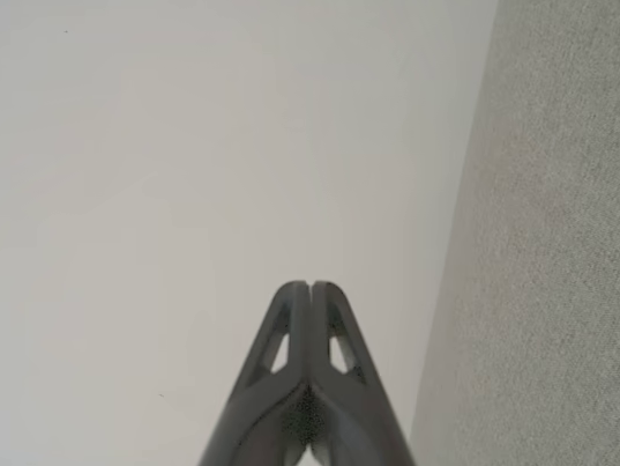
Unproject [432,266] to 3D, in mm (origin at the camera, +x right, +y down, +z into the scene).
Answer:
(156, 41, 724)

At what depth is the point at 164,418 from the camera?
78.6 cm

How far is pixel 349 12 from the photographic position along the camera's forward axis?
1.947 ft

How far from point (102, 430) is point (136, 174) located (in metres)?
0.379

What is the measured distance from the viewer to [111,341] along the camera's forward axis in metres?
0.732

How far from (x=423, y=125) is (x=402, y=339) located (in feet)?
0.976

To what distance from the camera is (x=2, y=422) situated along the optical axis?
76.8cm

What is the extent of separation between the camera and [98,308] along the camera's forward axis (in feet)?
2.337

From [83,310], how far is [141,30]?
0.348 meters

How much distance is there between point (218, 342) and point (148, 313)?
99mm

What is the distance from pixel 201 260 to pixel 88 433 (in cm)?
31.3

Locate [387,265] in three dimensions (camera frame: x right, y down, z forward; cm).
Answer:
(9.9, 4.0, 72.9)

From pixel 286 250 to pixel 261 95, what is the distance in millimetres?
191

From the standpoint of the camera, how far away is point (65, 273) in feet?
2.269

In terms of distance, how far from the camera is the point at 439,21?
0.600m

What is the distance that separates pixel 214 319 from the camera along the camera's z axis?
0.735 meters

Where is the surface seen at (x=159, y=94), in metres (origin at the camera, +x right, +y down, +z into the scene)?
(-0.164, -0.152, 0.622)

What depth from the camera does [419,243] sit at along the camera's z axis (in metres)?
0.717
